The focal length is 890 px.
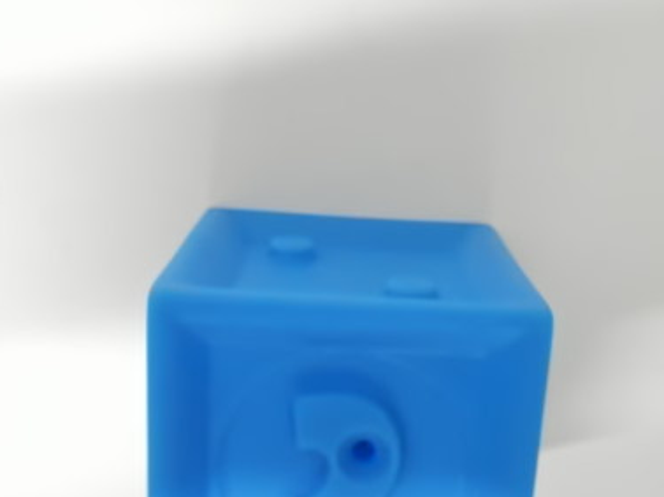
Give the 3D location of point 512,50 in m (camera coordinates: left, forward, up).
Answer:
(-0.032, 0.158, 0.035)

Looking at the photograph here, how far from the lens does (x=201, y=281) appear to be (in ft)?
0.402

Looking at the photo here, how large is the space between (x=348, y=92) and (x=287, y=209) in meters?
0.024

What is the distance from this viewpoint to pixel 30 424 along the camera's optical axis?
0.178 m

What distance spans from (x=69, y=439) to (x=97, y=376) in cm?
1.5

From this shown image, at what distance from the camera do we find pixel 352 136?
0.163 m

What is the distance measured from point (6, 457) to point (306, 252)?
0.084 metres

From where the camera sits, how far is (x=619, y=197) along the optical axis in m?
0.164

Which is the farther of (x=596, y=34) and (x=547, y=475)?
(x=547, y=475)

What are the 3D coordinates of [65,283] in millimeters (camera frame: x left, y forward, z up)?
(50, 171, -7)

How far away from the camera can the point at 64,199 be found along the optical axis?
0.167m

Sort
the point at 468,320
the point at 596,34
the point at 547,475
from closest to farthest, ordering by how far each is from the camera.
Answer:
the point at 468,320 < the point at 596,34 < the point at 547,475

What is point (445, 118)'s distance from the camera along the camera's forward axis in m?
0.161

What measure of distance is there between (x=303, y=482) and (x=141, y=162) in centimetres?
7.0

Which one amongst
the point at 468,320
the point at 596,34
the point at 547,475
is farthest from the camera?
the point at 547,475

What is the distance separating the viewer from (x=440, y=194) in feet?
0.540

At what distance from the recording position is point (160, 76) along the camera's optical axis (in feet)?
0.529

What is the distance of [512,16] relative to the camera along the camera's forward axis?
0.157m

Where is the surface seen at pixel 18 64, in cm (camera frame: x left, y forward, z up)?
(5.5, 16.1, 3.2)

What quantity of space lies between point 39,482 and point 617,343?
119 mm

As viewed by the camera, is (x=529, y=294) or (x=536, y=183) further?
(x=536, y=183)

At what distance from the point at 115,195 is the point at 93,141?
0.010 metres

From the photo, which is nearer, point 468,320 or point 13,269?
point 468,320
